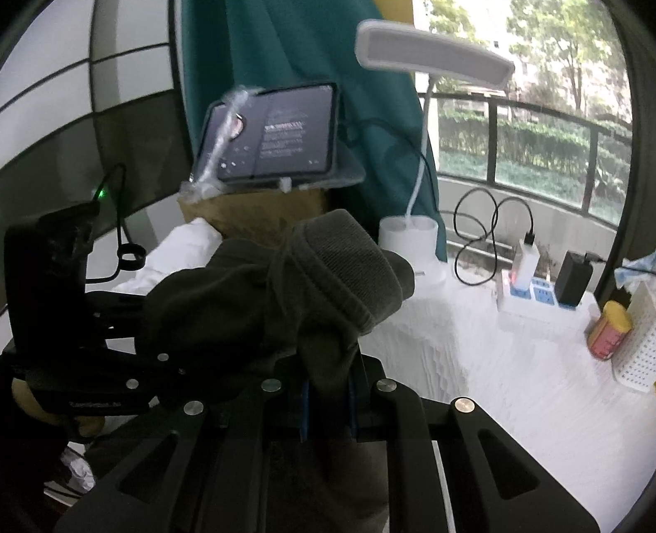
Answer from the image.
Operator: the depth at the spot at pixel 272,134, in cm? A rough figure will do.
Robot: 34 cm
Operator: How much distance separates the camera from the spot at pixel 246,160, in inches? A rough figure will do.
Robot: 14 in
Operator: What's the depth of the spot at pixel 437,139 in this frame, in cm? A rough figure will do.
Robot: 155 cm
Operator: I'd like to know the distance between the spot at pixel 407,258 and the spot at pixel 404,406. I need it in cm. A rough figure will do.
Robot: 32 cm
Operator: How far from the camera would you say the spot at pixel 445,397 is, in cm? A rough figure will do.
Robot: 21 cm
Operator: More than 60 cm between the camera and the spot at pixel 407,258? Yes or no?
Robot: no
